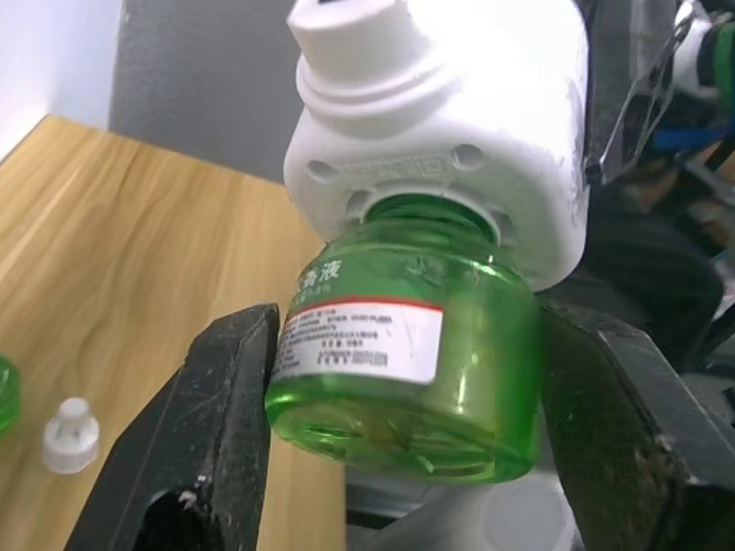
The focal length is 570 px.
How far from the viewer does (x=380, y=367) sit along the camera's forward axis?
0.243 ft

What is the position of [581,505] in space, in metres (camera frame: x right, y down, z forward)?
(0.028, 0.031, 0.076)

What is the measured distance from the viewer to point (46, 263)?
38.7cm

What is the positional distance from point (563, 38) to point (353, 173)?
1.77 inches

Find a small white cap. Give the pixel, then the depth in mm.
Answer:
(69,435), 279 mm

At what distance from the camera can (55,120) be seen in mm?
520

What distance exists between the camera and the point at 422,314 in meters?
0.078

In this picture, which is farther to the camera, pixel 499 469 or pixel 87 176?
pixel 87 176

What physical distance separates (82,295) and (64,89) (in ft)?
0.909

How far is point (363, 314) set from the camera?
0.078 meters

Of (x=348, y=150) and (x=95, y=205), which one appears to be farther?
(x=95, y=205)

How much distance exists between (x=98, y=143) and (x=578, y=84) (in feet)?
1.687

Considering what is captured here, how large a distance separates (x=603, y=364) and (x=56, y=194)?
0.470 meters

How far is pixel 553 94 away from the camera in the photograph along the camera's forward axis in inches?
3.63

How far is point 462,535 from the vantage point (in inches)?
13.80

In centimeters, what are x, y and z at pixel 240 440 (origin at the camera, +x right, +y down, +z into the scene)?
(-1.5, 2.0, 6.8)

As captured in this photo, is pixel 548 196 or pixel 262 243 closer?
pixel 548 196

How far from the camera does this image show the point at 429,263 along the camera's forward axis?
8.2cm

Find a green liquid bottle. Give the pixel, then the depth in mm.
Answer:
(400, 361), 74 mm
